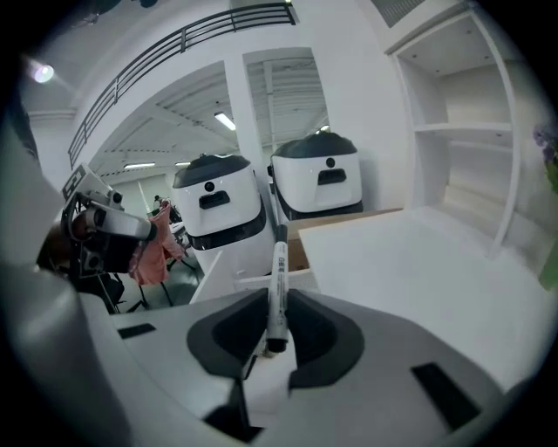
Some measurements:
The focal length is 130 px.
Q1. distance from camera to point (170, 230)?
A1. approx. 45.9 in

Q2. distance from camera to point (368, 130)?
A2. approx. 25.9 in

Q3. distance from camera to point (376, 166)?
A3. approx. 27.5 in

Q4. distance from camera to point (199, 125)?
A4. approx. 92.0 in

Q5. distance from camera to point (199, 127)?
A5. approx. 96.1 in

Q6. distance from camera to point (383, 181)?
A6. approx. 26.3 in

